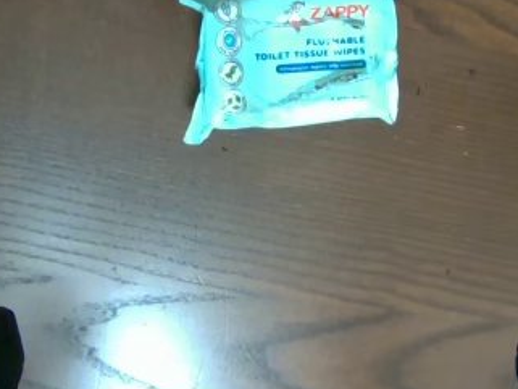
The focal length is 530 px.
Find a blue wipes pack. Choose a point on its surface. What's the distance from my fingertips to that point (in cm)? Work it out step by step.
Where the fingertips would meet: at (261, 340), depth ≈ 9.5 cm
Blue wipes pack: at (292, 55), depth ≈ 27.3 cm
Forward = object depth - fingertip depth = 27.3 - 9.5 = 17.8 cm
Right of the fingertips ≈ 1.5 cm
Down from the fingertips ≈ -8.5 cm
Distance = √(forward² + right² + down²) = √(17.8² + 1.5² + (-8.5)²) = 19.8 cm
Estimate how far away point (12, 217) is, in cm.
28.8
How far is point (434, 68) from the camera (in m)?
0.33
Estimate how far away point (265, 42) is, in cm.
26.9
